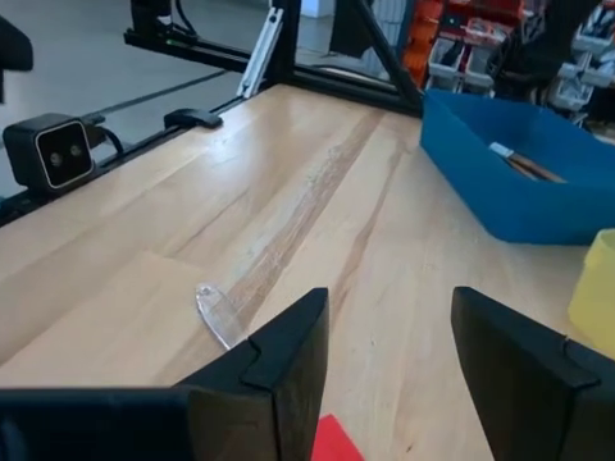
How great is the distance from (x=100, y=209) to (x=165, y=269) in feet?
0.296

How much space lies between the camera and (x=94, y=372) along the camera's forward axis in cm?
21.9

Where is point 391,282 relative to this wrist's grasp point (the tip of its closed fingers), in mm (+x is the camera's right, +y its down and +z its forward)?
(41, 19, 195)

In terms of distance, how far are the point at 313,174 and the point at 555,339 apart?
0.373 m

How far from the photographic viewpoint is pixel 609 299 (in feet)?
0.838

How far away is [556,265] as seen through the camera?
0.347 m

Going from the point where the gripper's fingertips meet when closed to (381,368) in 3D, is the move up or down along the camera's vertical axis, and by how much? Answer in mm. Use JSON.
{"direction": "down", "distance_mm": 61}

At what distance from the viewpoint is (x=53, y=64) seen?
2.932 metres

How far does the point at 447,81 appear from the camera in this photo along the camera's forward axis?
2.168 metres

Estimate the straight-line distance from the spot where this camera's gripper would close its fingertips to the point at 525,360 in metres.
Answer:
0.044

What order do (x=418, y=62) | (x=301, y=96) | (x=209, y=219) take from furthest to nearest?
(x=418, y=62) > (x=301, y=96) > (x=209, y=219)

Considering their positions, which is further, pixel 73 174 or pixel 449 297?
pixel 73 174

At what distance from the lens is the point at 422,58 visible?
90.32 inches

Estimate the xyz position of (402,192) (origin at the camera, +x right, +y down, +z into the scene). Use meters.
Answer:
(0.100, -0.040, 0.426)

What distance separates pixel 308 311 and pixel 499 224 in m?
0.327

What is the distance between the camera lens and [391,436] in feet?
0.670

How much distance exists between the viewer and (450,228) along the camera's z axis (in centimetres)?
37.9

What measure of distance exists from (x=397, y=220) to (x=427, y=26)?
2.279 m

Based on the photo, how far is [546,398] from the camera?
6.1 cm

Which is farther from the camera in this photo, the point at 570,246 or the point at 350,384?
the point at 570,246

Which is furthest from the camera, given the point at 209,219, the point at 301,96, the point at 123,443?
the point at 301,96

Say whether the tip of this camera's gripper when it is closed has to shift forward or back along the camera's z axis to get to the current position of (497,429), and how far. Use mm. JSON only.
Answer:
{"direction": "back", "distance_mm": 30}

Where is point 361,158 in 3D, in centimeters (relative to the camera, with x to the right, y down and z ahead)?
(6.5, -8.5, 48.5)

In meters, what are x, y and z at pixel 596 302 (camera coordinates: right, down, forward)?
(0.200, 0.050, 0.266)

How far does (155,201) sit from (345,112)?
14.19 inches

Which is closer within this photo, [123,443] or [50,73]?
[123,443]

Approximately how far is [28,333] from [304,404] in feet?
0.711
